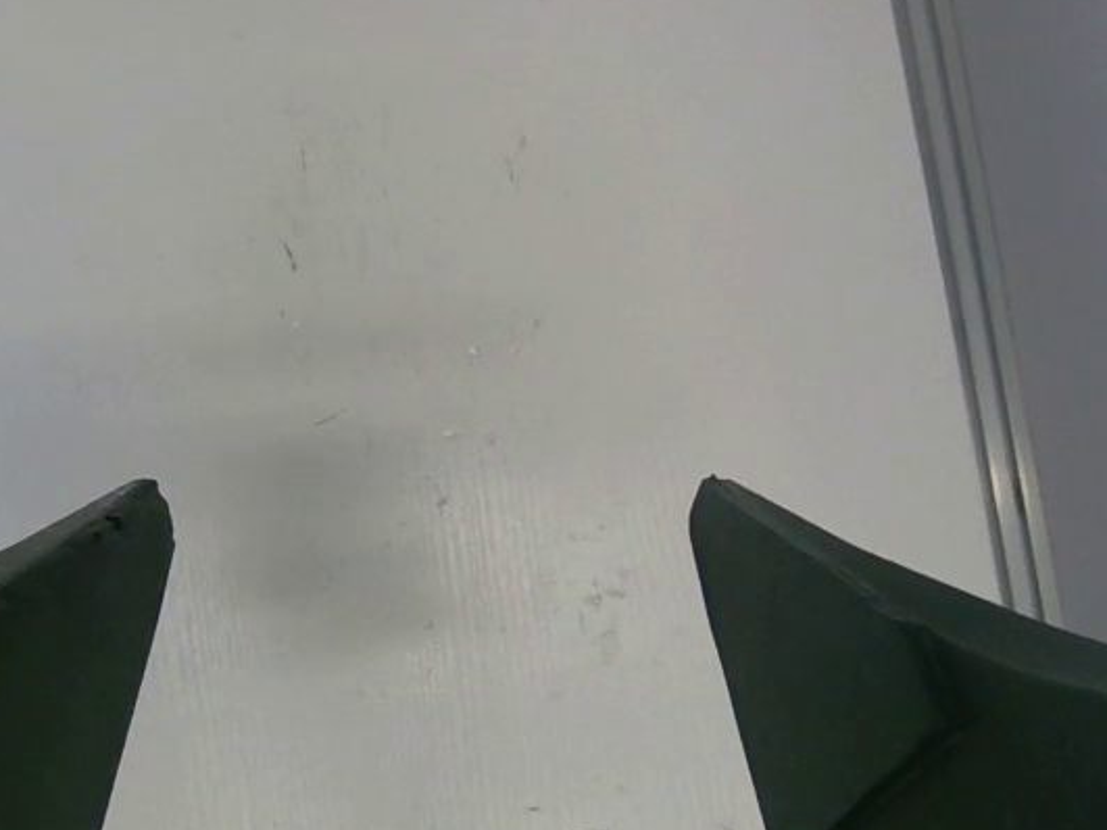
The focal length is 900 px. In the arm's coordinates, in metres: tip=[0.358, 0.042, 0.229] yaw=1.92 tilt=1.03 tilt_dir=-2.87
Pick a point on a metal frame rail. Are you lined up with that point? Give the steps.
Metal frame rail: pixel (974, 305)
Where the gripper would land if lowered vertically: (370, 515)
Offset right in the picture ≈ 0.275 m
Offset up in the picture ≈ 0.097 m
Picture right, in the arm's axes = (cos(yaw), sin(yaw)) = (cos(1.92), sin(1.92)) = (-0.342, 0.940)
Picture up, in the arm's axes = (-sin(yaw), cos(yaw)) = (-0.940, -0.342)
Move = offset right × picture right + offset up × picture up = 0.275 × (-0.342, 0.940) + 0.097 × (-0.940, -0.342) = (-0.185, 0.225) m
New position = tip + move = (0.358, 0.042) + (-0.185, 0.225) = (0.173, 0.267) m
Length of the move = √((-0.185)² + 0.225²) = 0.291 m
Lined up (within 0.02 m)? 0.291 ≥ 0.02, so no
